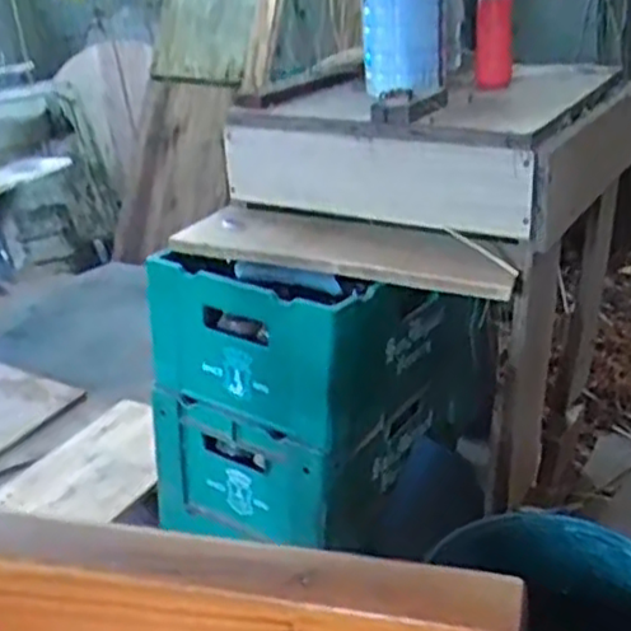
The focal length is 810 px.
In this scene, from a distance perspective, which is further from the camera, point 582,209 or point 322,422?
point 582,209

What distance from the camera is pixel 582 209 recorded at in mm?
1356

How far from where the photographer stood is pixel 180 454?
1.231m

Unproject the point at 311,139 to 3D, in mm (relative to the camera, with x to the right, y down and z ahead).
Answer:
(-6, -252, 1162)

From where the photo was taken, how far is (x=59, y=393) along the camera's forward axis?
200.8 cm

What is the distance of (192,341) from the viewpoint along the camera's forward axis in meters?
1.140

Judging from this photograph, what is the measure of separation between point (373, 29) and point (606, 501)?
3.201 ft

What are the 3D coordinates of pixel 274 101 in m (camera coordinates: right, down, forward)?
(-0.063, -0.325, 1.232)

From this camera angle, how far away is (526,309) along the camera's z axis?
3.646ft

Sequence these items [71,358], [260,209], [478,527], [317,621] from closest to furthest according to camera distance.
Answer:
[317,621] < [478,527] < [260,209] < [71,358]

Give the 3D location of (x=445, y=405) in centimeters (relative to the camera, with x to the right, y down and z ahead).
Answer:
(22.3, 15.3, 137.7)

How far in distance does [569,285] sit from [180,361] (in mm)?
719

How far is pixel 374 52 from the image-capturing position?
4.100ft

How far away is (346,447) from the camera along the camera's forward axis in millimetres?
1112

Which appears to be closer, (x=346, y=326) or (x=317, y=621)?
(x=317, y=621)

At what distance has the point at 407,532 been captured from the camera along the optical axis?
1.259 metres

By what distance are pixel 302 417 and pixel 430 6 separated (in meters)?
0.640

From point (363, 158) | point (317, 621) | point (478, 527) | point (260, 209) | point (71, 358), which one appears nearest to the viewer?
point (317, 621)

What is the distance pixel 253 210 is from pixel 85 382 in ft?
3.354

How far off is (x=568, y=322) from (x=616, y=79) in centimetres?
42.6

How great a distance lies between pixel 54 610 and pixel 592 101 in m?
1.091

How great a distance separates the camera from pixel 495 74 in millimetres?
1277
